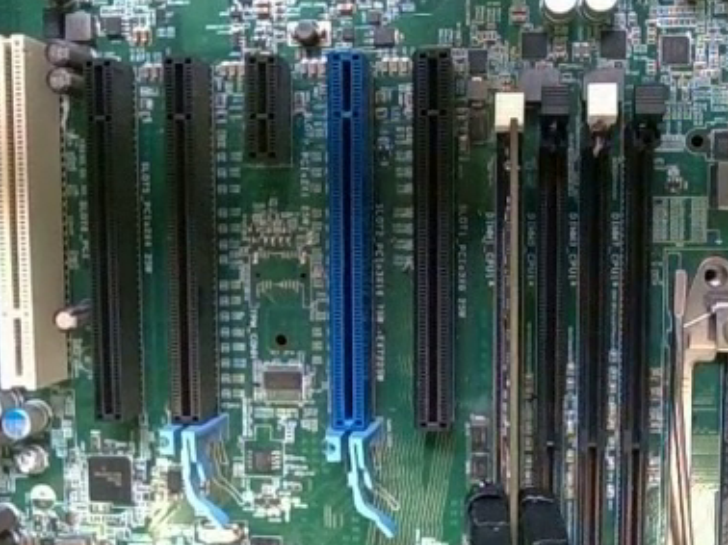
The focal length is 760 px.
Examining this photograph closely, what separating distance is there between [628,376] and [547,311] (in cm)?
2.5

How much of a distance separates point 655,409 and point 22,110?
0.551 feet

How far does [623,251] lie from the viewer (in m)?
0.176

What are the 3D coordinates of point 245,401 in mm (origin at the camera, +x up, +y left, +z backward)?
(-33, 30, -199)

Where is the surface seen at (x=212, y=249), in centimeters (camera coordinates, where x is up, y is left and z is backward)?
(0.6, 3.8, -19.7)

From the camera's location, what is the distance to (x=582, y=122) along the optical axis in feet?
0.577

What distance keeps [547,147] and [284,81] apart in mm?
67

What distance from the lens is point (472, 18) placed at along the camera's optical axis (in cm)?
18.3

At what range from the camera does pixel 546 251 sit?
0.588 ft

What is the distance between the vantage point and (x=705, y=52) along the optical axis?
17.3cm

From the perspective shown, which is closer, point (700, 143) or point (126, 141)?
point (700, 143)

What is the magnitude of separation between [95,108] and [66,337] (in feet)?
0.193

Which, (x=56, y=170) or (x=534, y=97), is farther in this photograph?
(x=56, y=170)

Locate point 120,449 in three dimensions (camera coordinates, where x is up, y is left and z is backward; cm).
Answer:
(-4.7, 6.4, -20.6)

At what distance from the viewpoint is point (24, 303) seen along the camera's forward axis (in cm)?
19.2

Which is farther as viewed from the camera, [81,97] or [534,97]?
[81,97]

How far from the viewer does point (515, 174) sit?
0.564 ft

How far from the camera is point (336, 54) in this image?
180 mm

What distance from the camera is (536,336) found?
181mm

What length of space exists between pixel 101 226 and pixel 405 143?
7.8 cm

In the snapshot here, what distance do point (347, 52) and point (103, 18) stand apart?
67 mm
